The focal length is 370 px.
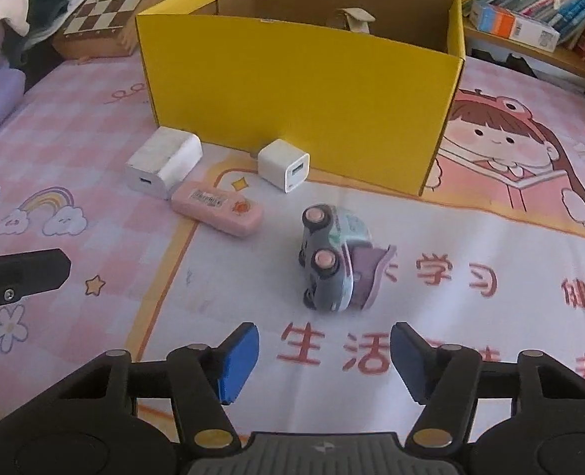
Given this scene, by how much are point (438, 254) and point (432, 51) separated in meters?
0.135

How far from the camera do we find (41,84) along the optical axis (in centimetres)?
41.5

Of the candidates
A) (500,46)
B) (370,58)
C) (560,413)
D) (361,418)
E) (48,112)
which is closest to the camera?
(560,413)

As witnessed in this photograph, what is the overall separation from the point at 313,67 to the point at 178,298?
0.168m

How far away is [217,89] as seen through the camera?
0.263 meters

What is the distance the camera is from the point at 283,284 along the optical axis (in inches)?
8.98

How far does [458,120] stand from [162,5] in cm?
30.7

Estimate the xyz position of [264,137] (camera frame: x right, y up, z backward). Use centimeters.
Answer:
(-2.3, 7.8, -28.2)

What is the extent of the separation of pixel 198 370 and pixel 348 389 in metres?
0.129

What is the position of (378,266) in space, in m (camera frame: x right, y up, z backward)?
(0.047, -0.016, -0.199)

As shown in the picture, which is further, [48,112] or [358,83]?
[48,112]

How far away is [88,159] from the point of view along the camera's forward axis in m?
0.301

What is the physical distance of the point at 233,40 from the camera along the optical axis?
0.226 m

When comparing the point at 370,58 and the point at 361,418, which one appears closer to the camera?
the point at 361,418

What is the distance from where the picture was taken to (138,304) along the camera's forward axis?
0.216 m

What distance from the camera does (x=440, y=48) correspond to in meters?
0.348

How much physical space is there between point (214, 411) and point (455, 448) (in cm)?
4.5

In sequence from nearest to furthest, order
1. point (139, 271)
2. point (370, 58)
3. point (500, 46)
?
1. point (370, 58)
2. point (139, 271)
3. point (500, 46)

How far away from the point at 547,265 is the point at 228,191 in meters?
0.254

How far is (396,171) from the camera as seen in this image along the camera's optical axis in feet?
0.861

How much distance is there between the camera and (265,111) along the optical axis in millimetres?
263

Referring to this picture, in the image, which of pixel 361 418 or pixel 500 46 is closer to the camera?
pixel 361 418

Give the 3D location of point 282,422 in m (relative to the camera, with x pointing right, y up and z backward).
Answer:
(-0.007, -0.096, -0.176)
